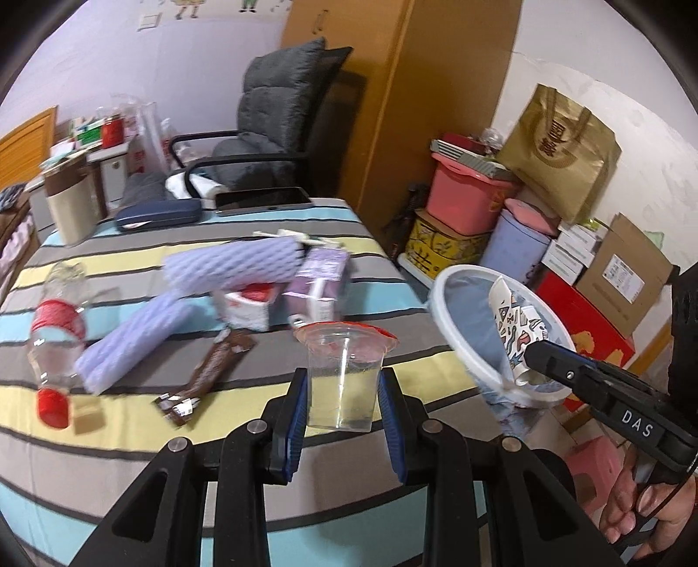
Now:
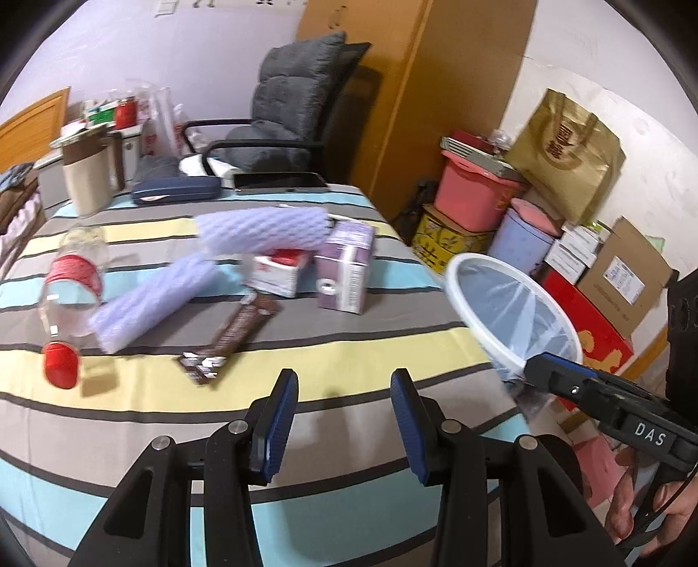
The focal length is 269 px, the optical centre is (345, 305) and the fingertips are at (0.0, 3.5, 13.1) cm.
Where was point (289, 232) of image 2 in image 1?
[257, 267]
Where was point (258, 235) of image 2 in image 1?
[225, 274]
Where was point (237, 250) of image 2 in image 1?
[206, 289]
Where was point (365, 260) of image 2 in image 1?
[335, 293]
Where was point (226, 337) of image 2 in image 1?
[201, 377]
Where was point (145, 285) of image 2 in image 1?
[123, 327]
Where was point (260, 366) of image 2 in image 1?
[234, 404]
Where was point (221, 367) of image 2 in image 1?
[196, 408]
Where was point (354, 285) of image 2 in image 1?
[325, 320]
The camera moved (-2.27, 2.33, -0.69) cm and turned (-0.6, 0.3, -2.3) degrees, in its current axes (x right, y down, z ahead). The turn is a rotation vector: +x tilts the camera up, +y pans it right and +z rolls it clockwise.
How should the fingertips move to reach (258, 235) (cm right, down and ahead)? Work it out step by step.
Same point in image 1: (225, 274)
Lens distortion: too large to triangulate
Depth: about 18.7 cm
Right of the camera: about -6.5 cm
Down from the camera: about -5.2 cm
Offset = (right, down, depth) - fingertips = (-6.5, -5.2, 18.7) - (0.0, 3.5, 13.1) = (-6.5, -8.7, 5.6) cm
Between the fingers? no
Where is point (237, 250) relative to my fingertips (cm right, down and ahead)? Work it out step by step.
Same point in image 1: (206, 289)
Lens distortion: too large to triangulate
Depth: about 18.8 cm
Right of the camera: about -8.2 cm
Down from the camera: about -4.2 cm
Offset = (right, down, depth) - fingertips = (-8.2, -4.2, 18.8) - (0.0, 3.5, 13.1) = (-8.2, -7.7, 5.7) cm
Between the fingers? no
